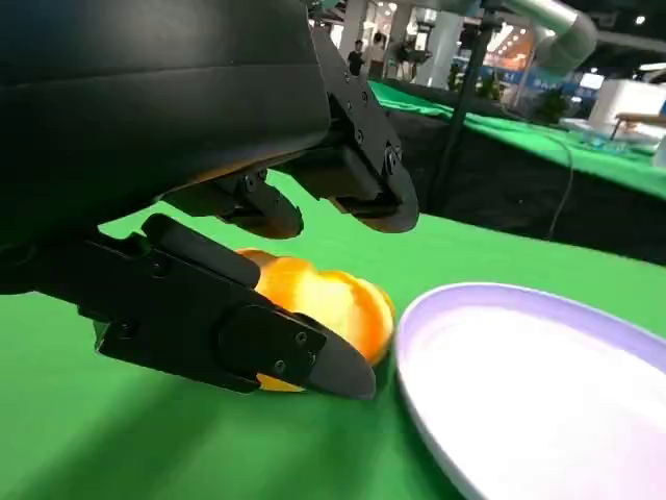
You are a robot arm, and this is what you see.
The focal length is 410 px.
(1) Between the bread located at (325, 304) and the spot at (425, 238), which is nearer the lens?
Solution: The bread located at (325, 304).
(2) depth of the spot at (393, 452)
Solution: 6.6 inches.
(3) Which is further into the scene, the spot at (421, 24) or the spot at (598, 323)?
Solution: The spot at (421, 24).
